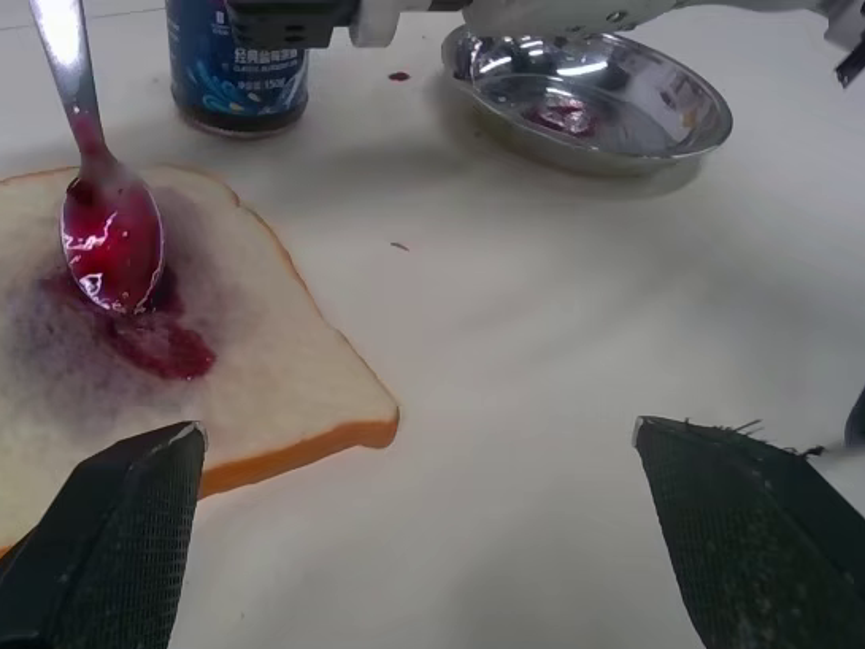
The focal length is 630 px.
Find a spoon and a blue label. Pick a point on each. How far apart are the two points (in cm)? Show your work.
Spoon: pixel (111, 230), depth ≈ 16.5 cm
Blue label: pixel (224, 78), depth ≈ 24.8 cm
Gap in the image plane ≈ 8.3 cm
Depth gap = 24.8 − 16.5 = 8.3 cm
Straight-line distance = √(gap in the image plane² + depth gap²) = √(8.3² + 8.3²) = 11.7 cm
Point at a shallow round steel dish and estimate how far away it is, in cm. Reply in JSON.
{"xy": [602, 103], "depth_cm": 33.9}
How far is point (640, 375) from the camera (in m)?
0.210
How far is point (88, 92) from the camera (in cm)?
15.4
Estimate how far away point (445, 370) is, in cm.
19.8
